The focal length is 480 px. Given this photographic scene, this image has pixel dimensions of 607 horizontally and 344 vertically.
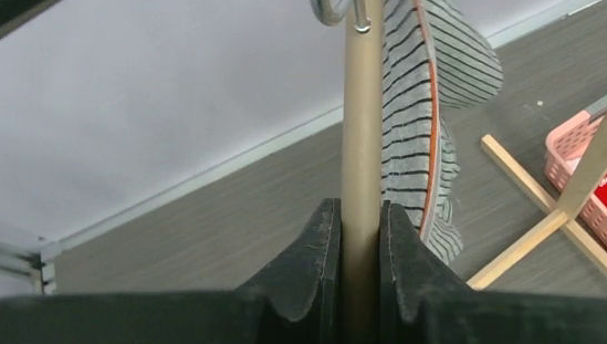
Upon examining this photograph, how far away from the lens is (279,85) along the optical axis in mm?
627

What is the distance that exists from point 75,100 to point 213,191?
22.6 cm

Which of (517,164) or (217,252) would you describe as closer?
(517,164)

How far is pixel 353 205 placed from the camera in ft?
0.39

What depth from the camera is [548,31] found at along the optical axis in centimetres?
65.0

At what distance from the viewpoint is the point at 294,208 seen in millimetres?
656

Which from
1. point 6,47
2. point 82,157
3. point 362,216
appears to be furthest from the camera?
point 82,157

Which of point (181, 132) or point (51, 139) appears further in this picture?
point (181, 132)

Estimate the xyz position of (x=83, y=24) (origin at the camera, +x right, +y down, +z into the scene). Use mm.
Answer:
(-203, -138, 467)

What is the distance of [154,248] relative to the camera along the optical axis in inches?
27.29

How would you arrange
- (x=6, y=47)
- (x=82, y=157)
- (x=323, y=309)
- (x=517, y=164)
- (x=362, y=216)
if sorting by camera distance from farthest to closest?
(x=82, y=157)
(x=517, y=164)
(x=6, y=47)
(x=362, y=216)
(x=323, y=309)

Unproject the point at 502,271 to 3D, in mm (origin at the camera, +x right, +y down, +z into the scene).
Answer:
(220, 110, 508)

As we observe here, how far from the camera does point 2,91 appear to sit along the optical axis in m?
0.50

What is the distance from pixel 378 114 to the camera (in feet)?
0.41

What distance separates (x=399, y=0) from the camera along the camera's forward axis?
0.15 meters

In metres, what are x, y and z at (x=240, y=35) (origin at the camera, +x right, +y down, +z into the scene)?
(-0.068, -0.151, 0.537)

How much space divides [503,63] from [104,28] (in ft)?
1.66

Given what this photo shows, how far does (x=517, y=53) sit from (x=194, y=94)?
448mm

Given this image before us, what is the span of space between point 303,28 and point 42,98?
285 millimetres

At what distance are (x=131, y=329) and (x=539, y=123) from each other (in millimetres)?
658

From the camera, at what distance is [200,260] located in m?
0.67

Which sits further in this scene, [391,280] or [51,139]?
[51,139]

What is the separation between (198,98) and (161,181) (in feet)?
0.57
